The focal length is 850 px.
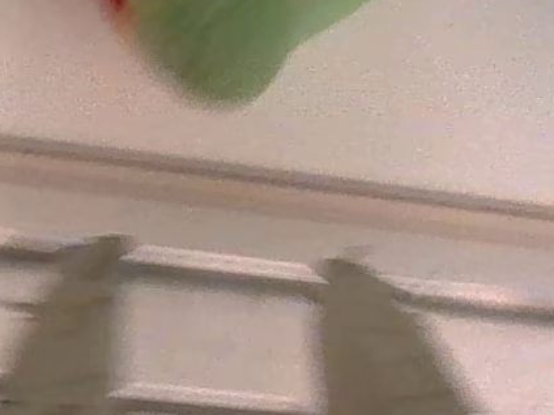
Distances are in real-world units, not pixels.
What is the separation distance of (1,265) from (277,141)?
8.9 centimetres

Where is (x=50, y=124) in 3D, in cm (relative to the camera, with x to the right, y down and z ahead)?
(-6.7, -2.4, 24.6)

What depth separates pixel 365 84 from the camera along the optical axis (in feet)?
0.872

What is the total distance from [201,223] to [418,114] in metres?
0.075

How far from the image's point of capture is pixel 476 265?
27.9 centimetres

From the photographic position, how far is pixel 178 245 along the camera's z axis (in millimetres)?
245

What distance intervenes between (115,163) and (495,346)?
134mm

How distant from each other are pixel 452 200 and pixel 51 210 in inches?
4.86

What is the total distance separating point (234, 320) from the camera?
0.810 ft

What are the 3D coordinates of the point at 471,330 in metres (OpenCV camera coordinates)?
(0.060, 0.040, 0.279)

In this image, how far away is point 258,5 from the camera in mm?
197

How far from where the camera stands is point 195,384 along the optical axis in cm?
24.2

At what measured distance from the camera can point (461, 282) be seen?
27.7 cm

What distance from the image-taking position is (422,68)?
0.272m

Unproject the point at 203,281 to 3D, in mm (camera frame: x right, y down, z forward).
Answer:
(-22, 21, 245)

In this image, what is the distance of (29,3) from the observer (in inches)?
9.65
